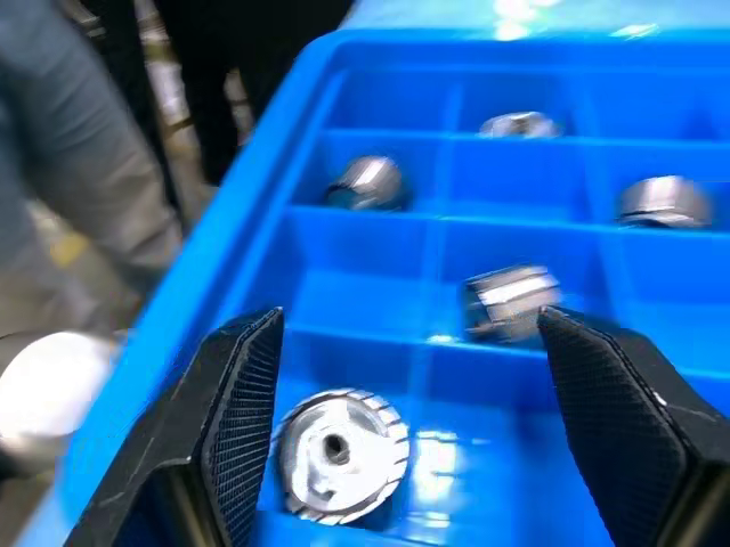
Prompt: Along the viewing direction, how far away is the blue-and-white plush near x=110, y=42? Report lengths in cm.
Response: Not in view.

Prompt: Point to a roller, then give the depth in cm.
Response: x=341, y=454, 11.3 cm

